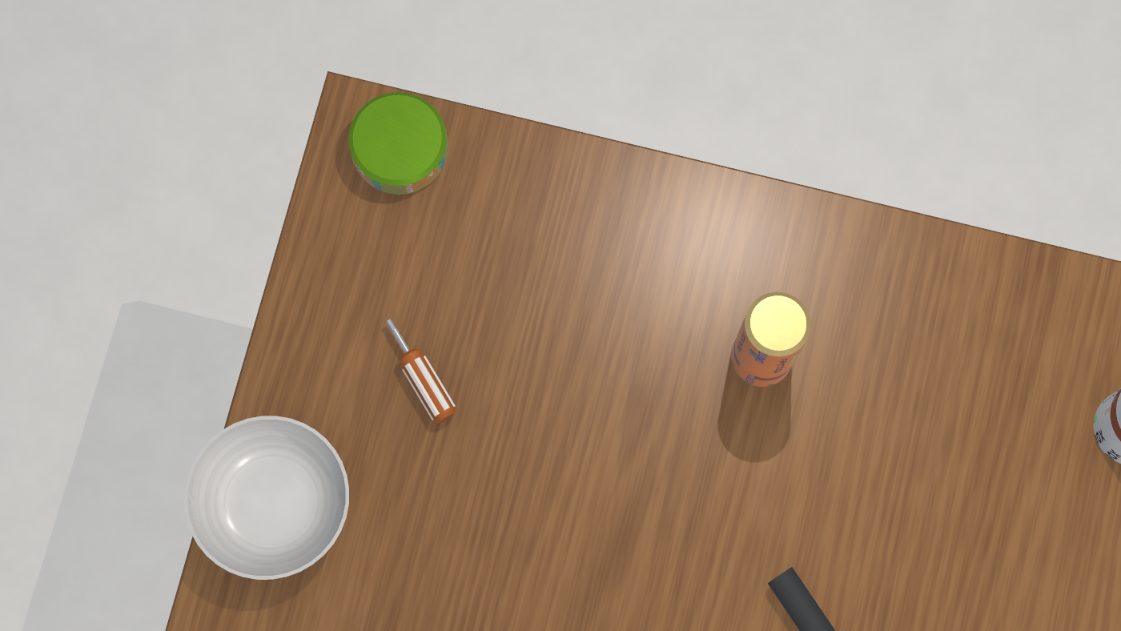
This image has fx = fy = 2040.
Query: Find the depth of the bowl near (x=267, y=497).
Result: 1.73 metres.
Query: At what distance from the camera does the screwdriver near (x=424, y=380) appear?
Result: 1.73 metres.
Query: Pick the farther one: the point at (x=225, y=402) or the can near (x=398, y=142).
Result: The point at (x=225, y=402).
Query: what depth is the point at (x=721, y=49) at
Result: 2.51 metres.
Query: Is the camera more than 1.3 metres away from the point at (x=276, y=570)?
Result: Yes.
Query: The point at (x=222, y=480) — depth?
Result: 1.72 metres.
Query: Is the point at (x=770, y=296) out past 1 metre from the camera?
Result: Yes.
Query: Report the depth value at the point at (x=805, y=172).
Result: 2.47 metres.
